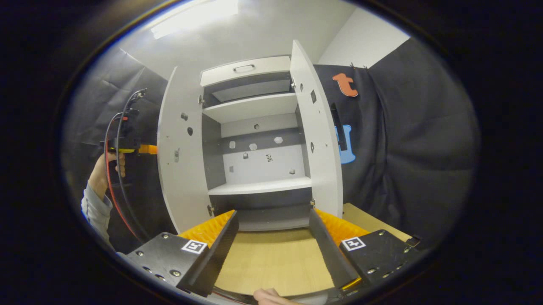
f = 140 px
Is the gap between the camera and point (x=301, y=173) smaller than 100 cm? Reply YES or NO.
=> YES
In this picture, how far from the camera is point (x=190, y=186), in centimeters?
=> 44.2 cm or so.
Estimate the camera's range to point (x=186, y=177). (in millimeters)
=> Looks like 428 mm.
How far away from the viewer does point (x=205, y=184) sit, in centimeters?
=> Point (x=205, y=184) sits about 55.7 cm away.
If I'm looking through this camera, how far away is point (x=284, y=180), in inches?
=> I'd estimate 30.6 in.
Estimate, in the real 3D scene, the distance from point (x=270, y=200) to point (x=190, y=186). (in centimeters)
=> Roughly 56.8 cm in a straight line.
